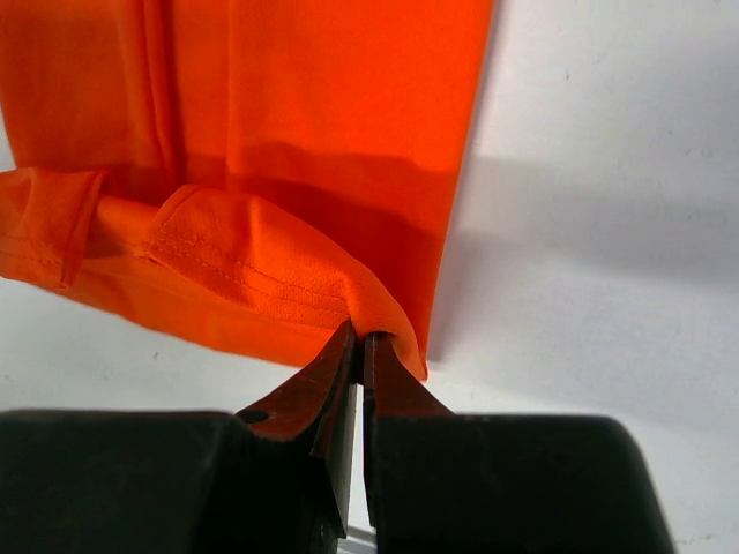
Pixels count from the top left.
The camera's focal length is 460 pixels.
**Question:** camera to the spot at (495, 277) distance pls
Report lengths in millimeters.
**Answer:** 202 millimeters

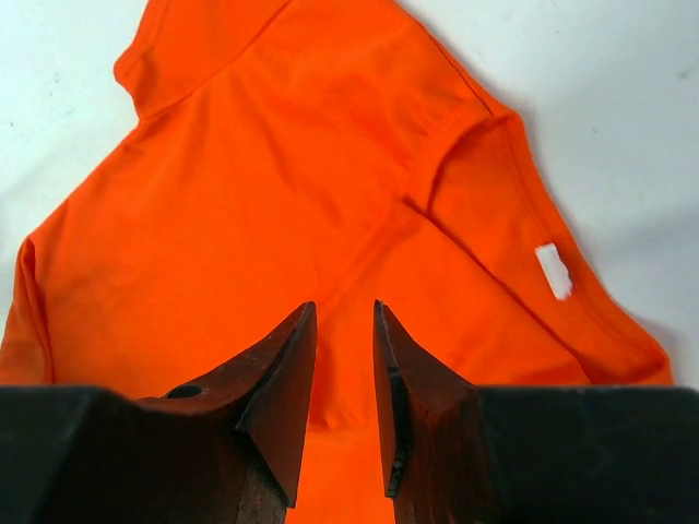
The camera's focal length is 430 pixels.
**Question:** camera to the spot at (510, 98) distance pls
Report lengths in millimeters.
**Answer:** 216 millimeters

